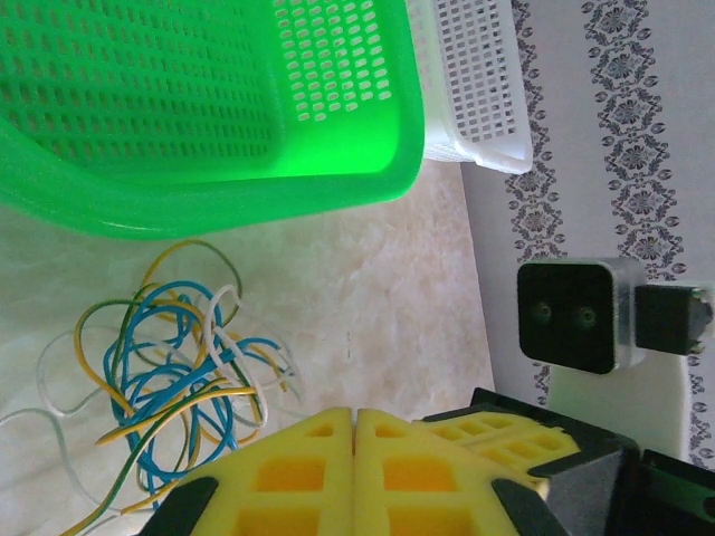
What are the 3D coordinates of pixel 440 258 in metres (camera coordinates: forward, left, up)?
(0.521, -0.107, 0.016)

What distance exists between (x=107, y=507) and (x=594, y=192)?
0.631 meters

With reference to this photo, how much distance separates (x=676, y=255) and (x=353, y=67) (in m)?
0.497

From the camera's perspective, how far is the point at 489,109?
517mm

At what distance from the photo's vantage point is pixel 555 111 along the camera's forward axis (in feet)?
1.999

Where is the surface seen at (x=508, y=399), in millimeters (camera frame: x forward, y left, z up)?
(184, -67, -54)

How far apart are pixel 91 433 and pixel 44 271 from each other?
0.074m

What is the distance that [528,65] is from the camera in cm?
62.2

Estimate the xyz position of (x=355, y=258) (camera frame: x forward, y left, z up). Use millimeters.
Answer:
(378, -5, 11)

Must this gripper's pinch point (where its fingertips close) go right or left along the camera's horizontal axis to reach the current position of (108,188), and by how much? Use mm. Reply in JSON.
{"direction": "left", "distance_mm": 66}

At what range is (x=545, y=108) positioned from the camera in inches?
24.28

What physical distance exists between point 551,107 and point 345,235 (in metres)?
0.425

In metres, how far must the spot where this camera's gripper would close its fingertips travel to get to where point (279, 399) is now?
0.206

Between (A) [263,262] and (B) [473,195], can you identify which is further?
(B) [473,195]

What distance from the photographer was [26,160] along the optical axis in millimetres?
102

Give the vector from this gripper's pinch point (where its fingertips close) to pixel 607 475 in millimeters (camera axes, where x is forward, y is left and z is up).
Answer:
(33, -74, -25)

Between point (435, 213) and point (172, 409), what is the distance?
39.8cm

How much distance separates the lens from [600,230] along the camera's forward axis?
593 mm

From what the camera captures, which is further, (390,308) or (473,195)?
(473,195)

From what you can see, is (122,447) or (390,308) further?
(390,308)

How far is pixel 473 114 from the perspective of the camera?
20.83 inches

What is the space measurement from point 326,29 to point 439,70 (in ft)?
0.267

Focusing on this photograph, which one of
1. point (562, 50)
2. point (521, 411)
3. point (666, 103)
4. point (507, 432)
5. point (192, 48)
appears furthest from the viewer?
point (562, 50)

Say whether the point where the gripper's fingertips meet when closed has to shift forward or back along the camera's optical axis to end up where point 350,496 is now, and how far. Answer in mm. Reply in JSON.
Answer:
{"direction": "back", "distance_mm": 33}

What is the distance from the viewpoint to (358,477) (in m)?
0.065

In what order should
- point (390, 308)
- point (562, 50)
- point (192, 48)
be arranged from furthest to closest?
point (562, 50), point (390, 308), point (192, 48)

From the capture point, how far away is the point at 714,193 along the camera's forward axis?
52.1cm
